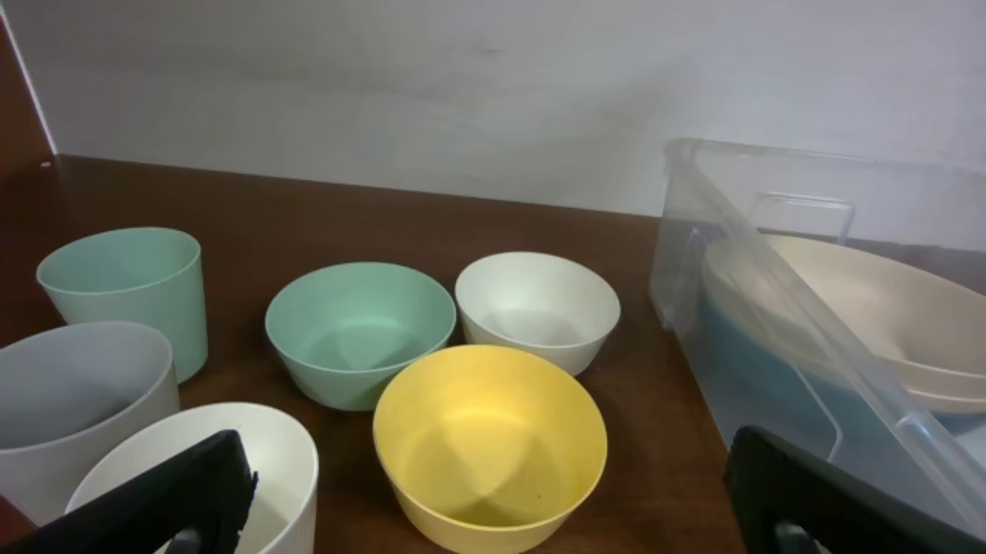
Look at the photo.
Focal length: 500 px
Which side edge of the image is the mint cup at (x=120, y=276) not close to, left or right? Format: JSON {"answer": "right"}
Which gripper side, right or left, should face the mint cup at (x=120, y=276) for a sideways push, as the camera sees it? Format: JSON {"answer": "left"}
